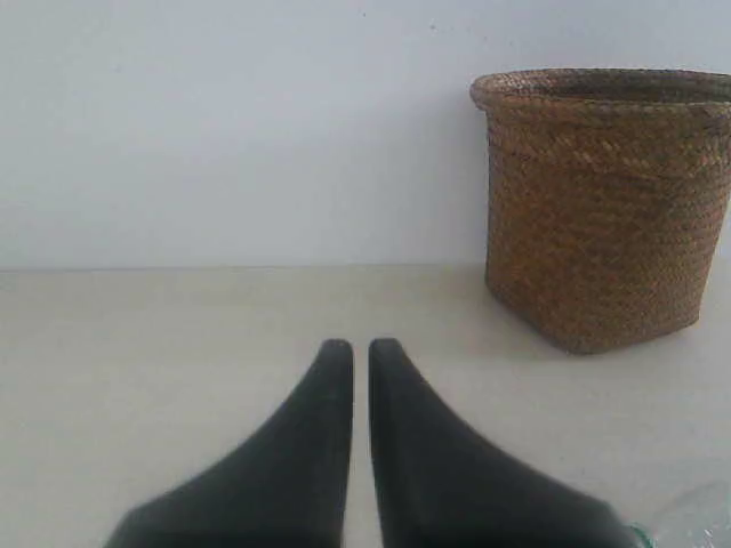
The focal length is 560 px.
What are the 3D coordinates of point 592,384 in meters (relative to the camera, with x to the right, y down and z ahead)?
(0.198, 0.118, 0.491)

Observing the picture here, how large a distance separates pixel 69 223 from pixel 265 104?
0.889 ft

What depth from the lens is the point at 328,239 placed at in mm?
686

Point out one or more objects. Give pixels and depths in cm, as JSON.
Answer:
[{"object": "basket", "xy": [594, 218], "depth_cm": 46.0}, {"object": "bottle", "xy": [699, 520], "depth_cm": 36.1}]

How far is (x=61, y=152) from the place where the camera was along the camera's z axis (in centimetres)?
62.8

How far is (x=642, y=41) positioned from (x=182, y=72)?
49.4cm

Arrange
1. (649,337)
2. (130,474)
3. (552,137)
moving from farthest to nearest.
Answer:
(649,337), (552,137), (130,474)

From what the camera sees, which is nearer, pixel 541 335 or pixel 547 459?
pixel 547 459

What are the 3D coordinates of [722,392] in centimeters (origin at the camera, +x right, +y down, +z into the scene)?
(30.3, 12.1, 48.0)

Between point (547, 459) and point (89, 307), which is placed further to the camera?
point (89, 307)

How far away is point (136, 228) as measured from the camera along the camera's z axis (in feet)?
2.19

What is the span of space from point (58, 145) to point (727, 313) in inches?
29.25

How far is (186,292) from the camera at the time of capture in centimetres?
63.6

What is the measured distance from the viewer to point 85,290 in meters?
0.63

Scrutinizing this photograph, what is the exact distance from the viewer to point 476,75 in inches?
24.41

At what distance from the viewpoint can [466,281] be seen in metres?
0.67

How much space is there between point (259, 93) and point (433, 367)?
345 millimetres

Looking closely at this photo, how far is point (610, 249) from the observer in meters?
0.47
